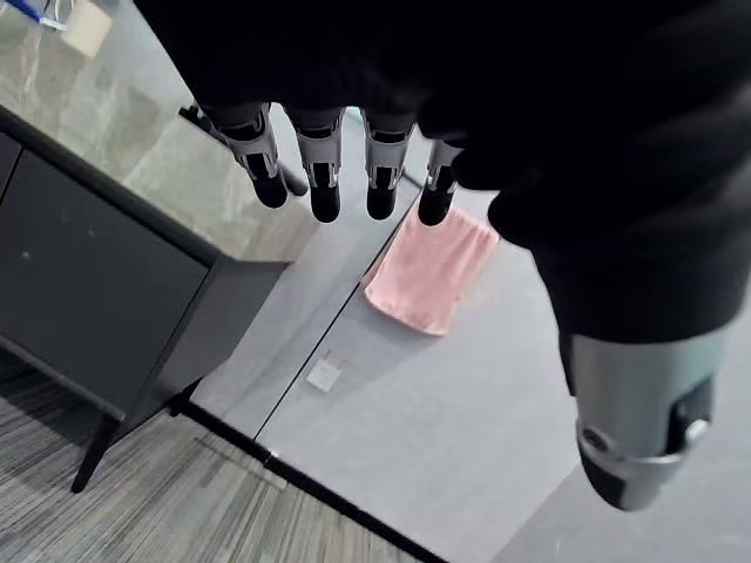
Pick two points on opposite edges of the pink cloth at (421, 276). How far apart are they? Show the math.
True size ≈ 34.3 cm
Edges: (397, 320), (460, 209)
Apparent size = √((460 - 397)² + (320 - 209)²) = 128 px
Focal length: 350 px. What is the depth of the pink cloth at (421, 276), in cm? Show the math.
Distance = focal length × true size / apparent size = 350 × 34.3 / 128 = 93.8 cm
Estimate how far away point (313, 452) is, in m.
1.063
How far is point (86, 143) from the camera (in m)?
0.544
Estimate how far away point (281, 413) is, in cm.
104.8
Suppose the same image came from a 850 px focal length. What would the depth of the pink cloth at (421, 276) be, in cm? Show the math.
Distance = focal length × true size / apparent size = 850 × 34.3 / 128 = 227.8 cm
